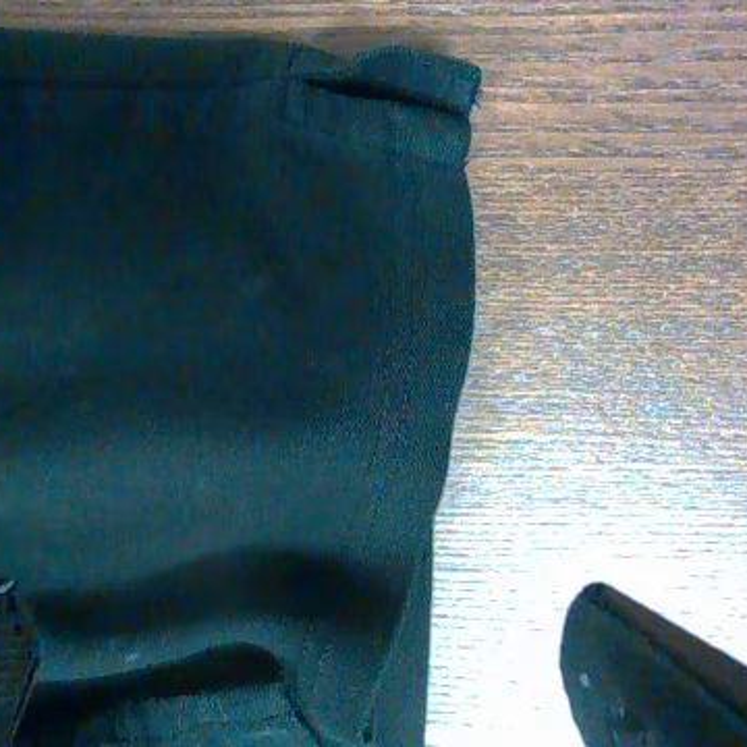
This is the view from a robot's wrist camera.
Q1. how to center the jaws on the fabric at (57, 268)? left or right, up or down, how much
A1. Left by 5.9 cm / up by 2.5 cm.

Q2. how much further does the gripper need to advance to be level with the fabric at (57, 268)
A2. Approximately 8.8 cm.

